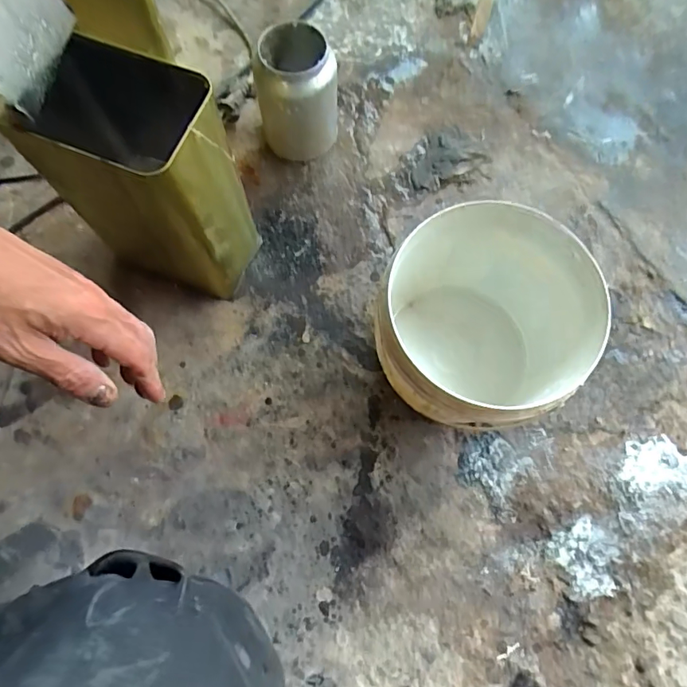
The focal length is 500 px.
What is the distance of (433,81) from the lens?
0.747m

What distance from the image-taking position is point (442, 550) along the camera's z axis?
0.556 m

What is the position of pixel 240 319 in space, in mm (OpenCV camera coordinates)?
(-131, -30, 629)

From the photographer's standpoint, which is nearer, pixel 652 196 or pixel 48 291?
pixel 48 291

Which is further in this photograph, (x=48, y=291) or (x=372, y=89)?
(x=372, y=89)

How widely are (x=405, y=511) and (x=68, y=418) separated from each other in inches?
16.47

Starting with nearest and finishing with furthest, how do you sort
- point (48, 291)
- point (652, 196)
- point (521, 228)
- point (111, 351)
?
point (48, 291)
point (111, 351)
point (521, 228)
point (652, 196)

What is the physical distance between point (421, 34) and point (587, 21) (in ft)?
0.800

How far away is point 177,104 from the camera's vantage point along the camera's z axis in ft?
1.462

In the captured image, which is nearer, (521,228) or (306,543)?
(521,228)

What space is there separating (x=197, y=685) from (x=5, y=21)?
432 mm

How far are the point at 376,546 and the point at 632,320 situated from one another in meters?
0.427

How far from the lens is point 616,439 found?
595 millimetres

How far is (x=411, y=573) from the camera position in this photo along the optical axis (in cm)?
55.0

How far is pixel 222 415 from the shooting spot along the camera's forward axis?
1.957 feet

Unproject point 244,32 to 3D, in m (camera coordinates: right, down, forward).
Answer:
(-0.150, -0.472, 0.755)

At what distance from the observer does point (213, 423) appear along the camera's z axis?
594mm

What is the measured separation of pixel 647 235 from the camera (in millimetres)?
662

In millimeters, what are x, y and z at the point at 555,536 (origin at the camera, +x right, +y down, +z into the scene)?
(241, 219, 564)

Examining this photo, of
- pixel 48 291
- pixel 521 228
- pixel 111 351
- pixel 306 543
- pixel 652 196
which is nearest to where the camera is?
pixel 48 291

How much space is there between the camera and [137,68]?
0.430m

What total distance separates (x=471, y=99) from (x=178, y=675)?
759 millimetres

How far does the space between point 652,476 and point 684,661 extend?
0.189 m
